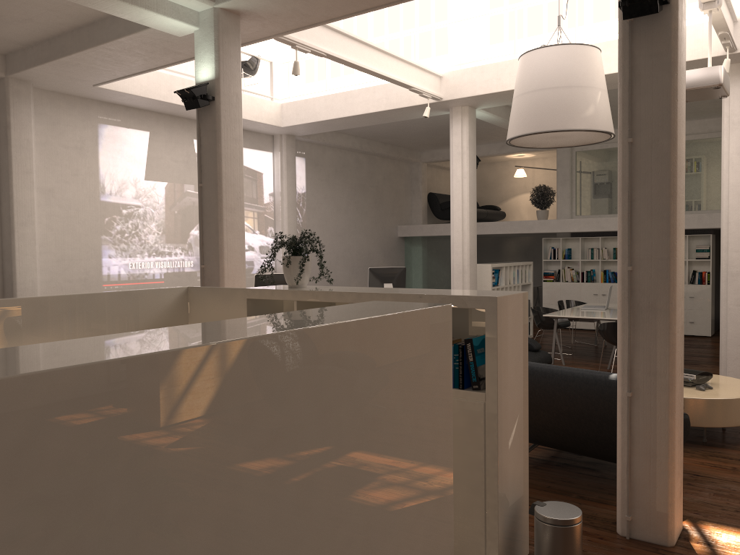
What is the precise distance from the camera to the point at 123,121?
12.0 meters

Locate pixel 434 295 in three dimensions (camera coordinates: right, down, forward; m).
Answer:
(0.45, 0.12, 4.41)

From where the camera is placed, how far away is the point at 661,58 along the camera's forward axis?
462cm

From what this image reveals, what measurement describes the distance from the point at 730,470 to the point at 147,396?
20.6ft

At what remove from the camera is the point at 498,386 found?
4.19 meters

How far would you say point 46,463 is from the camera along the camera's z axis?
1.73 meters

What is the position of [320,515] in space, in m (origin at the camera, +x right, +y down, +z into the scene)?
(-0.21, 1.00, 2.69)

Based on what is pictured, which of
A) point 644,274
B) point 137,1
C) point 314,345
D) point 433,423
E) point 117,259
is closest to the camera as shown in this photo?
point 314,345

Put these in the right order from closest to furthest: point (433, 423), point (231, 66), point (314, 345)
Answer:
point (314, 345) < point (433, 423) < point (231, 66)

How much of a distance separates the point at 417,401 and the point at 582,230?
14.5 meters

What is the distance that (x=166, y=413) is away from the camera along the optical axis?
80.5 inches

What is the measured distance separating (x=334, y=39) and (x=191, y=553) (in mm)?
8398

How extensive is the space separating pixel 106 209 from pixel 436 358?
9.92 metres

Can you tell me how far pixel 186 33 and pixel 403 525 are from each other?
6.40 m

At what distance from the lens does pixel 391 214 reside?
19.6 meters

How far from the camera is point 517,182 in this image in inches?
894

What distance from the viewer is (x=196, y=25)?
24.2 ft

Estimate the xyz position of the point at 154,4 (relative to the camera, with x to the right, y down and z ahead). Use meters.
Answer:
(-2.32, -2.93, 6.89)

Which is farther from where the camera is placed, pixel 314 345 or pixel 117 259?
pixel 117 259

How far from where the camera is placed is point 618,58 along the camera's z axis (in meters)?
4.82

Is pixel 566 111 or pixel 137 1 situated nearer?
pixel 137 1

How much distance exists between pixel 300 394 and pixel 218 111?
5485 millimetres

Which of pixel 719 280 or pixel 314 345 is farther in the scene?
pixel 719 280
